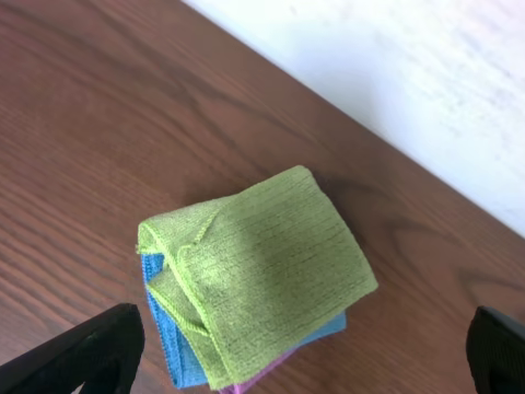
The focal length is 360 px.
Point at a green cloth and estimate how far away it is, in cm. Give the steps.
Location: (267, 271)
Edge pixels: (172, 315), (335, 212)
Size in the image = √((335 − 172)² + (315 − 212)²) = 193 px
True size ≈ 14.7 cm
Distance = focal length × true size ÷ size in the image = 360 × 14.7 ÷ 193 = 27.4 cm
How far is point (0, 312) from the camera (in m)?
0.27
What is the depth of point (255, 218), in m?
0.27
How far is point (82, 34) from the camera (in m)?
0.37
